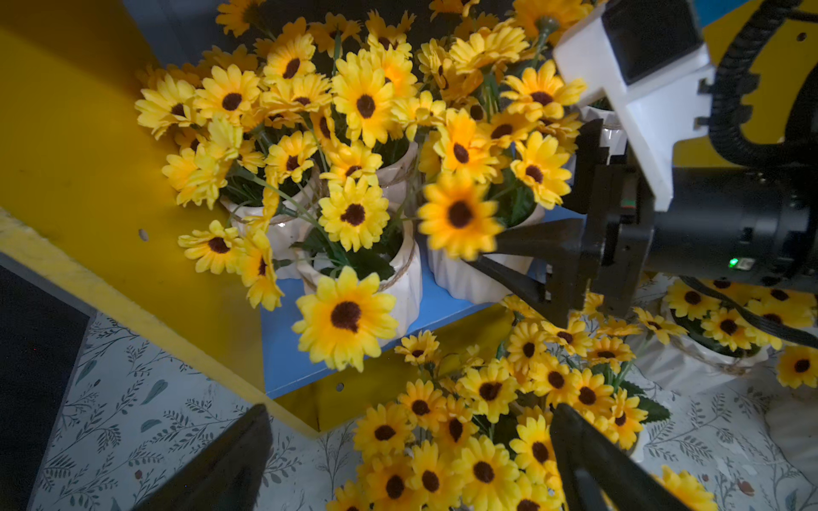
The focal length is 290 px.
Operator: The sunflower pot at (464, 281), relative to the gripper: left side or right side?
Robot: right
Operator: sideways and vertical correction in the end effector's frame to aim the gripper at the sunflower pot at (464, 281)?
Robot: 4.5 cm to the right and 3.4 cm down
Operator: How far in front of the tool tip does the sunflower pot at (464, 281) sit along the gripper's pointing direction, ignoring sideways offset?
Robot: roughly 13.5 cm
